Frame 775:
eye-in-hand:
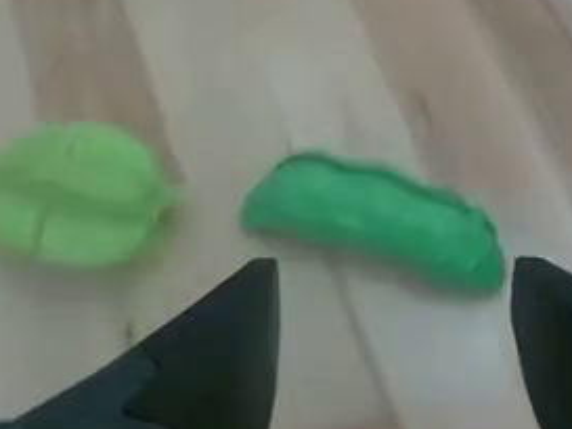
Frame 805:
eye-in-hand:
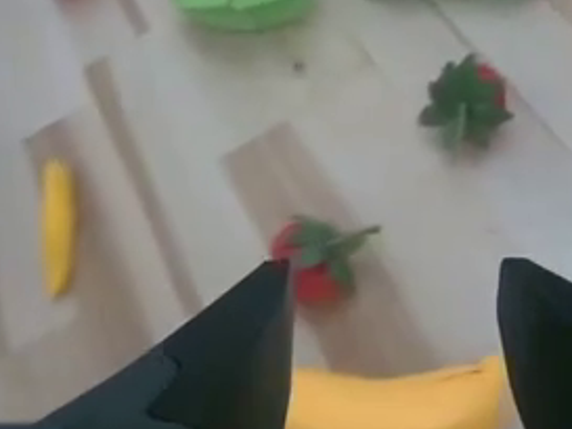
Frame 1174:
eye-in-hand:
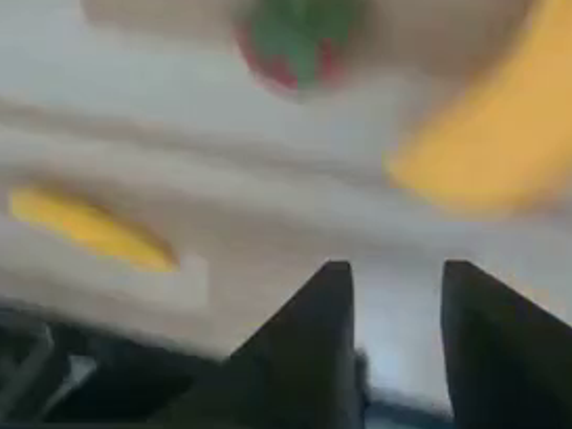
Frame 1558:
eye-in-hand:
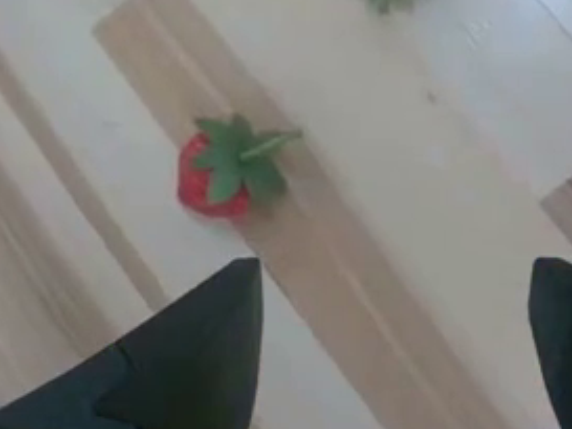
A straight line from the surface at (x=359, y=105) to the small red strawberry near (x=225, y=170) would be fifty-six millimetres long.
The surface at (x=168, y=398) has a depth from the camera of sixty-seven millimetres.
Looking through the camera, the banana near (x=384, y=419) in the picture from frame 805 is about two hundred twenty-eight millimetres away.
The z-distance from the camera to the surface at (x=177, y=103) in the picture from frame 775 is two hundred seventy-four millimetres.
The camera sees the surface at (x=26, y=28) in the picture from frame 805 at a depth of four hundred eight millimetres.
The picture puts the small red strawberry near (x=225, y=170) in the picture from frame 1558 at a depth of two hundred eighteen millimetres.
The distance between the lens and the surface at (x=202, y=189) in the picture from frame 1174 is two hundred fifty-three millimetres.
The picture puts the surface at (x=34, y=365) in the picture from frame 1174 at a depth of two hundred ninety-eight millimetres.
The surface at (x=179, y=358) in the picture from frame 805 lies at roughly seventy-three millimetres from the camera.
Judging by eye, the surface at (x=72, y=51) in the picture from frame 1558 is two hundred sixty-three millimetres from the camera.
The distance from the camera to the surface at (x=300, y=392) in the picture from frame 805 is two hundred forty-two millimetres.
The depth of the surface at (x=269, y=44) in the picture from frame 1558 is two hundred forty-seven millimetres.
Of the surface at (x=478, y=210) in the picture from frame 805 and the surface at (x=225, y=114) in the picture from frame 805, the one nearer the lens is the surface at (x=478, y=210) in the picture from frame 805.
